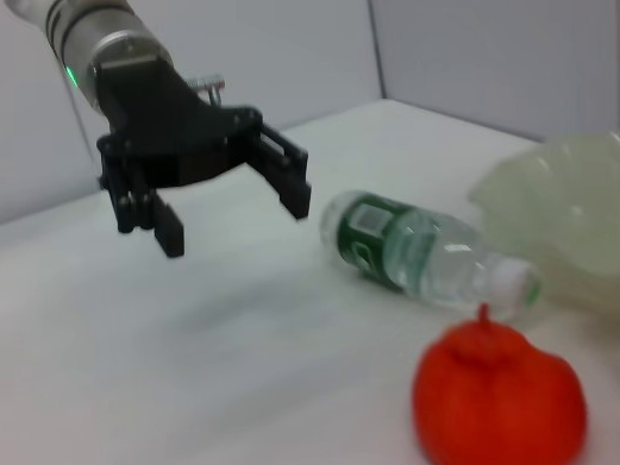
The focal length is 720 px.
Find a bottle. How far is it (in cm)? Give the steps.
Position in the image: (424, 253)
Opposite edges: (418, 297), (442, 214)
Apparent size = √((442 - 418)² + (297 - 214)²) = 86 px
Physical size ≈ 6.1 cm
Distance from the camera = focal length × physical size / apparent size = 720 × 6.1 / 86 = 51.1 cm
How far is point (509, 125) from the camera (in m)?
0.778
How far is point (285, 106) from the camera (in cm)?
96.9
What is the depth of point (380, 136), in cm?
87.0
